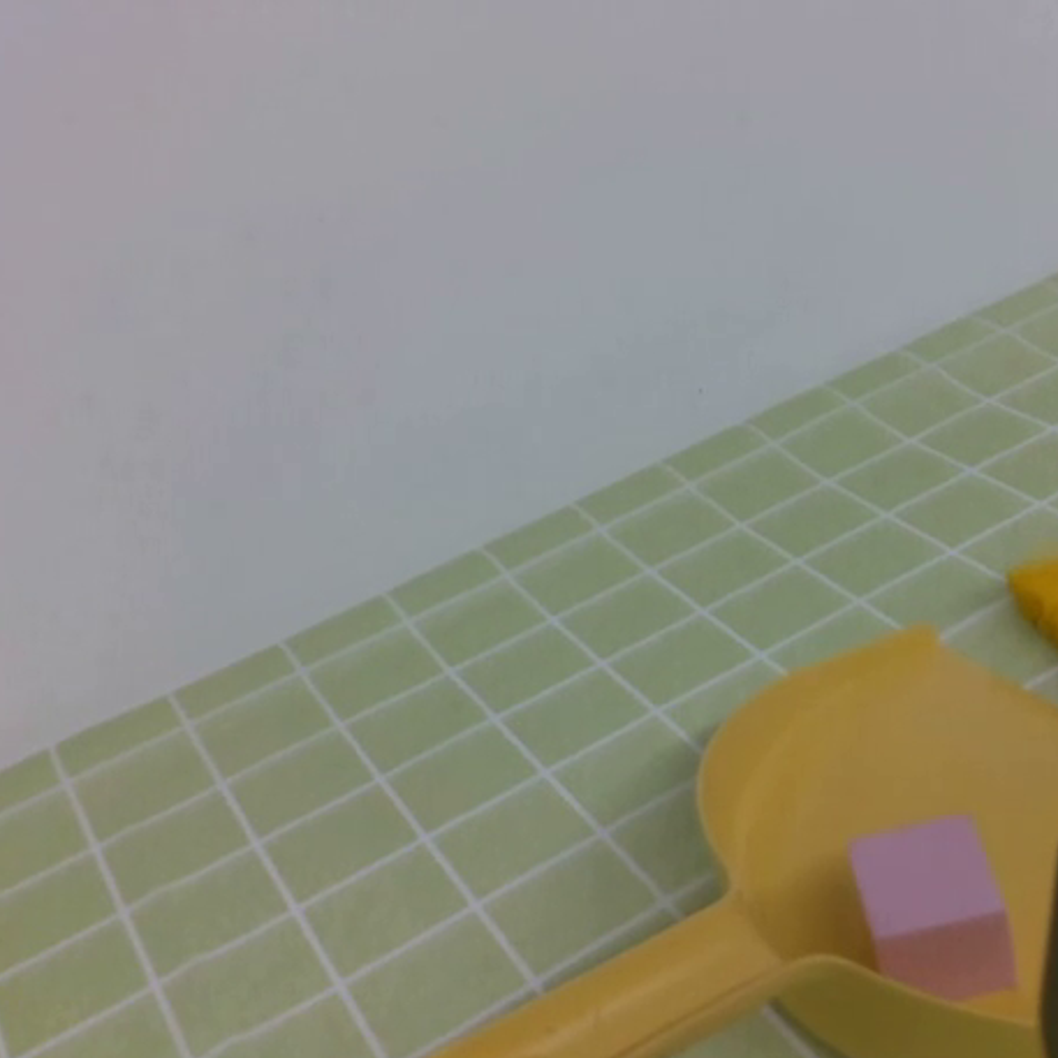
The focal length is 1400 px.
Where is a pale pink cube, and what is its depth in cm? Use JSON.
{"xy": [927, 885], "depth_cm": 39.1}
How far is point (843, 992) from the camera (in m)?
0.36
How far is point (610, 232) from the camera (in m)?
0.58
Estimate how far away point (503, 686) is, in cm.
55.1
